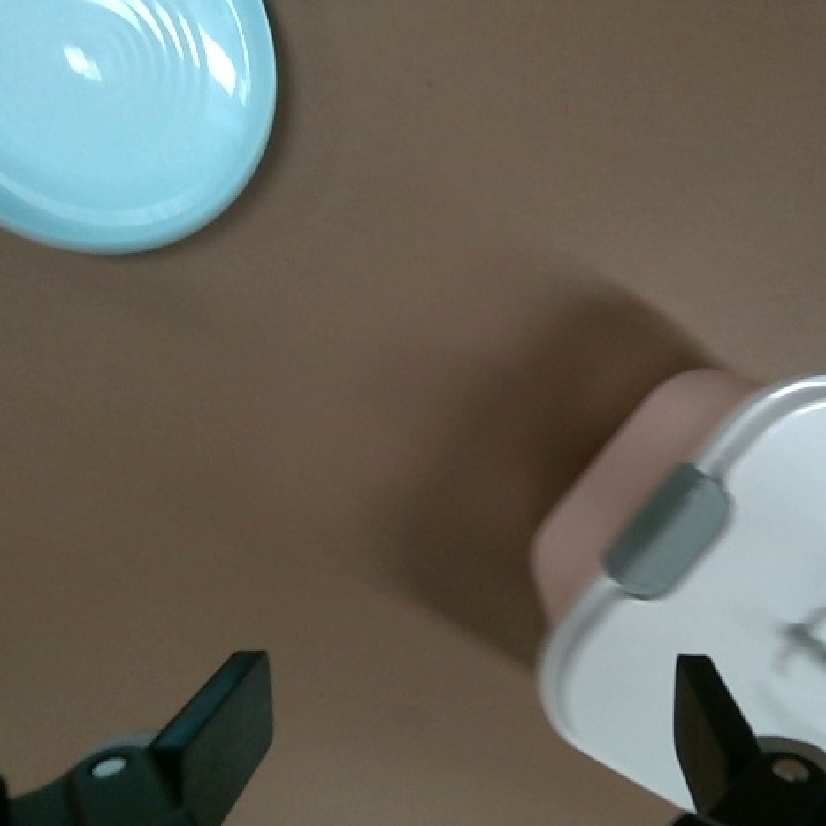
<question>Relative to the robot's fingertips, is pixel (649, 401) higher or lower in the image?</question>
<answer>Higher.</answer>
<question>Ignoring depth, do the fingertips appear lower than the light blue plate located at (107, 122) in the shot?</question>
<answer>Yes.</answer>
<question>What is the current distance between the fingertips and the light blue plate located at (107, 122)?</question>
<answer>Approx. 13.9 inches.</answer>
